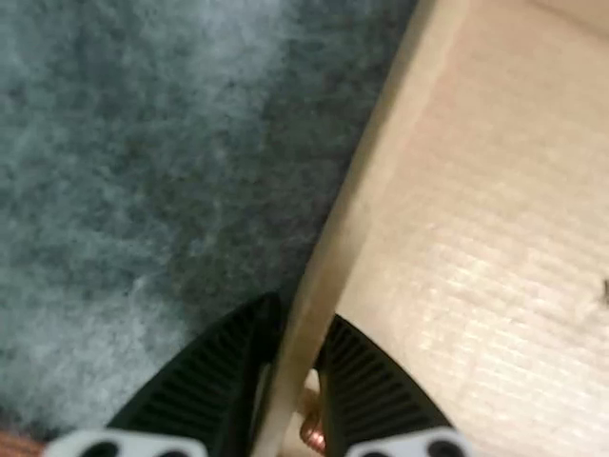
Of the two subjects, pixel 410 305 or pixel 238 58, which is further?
pixel 410 305

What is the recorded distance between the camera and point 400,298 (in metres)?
0.112

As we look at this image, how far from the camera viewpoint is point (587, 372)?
121 mm

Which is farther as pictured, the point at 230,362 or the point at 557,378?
the point at 557,378

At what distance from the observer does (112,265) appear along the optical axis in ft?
0.335

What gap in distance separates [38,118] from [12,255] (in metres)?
0.033

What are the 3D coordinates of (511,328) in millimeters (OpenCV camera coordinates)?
(52, 26, 113)

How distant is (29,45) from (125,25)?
0.78 inches

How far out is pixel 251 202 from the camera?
0.101 m

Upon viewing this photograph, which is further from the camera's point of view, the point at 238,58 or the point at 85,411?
the point at 85,411

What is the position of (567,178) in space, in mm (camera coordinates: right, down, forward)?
(63, -13, 107)

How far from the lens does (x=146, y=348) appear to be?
0.107 meters

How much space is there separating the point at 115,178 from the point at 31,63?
0.028 m

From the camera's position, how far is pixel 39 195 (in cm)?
9.6

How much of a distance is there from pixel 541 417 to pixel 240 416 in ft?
0.281

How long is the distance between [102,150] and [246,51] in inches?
1.54

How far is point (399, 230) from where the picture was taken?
108 millimetres

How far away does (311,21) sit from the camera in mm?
90

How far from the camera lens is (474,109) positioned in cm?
10.1

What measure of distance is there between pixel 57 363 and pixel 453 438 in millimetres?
95

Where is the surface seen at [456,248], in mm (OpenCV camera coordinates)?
(36, 5, 109)
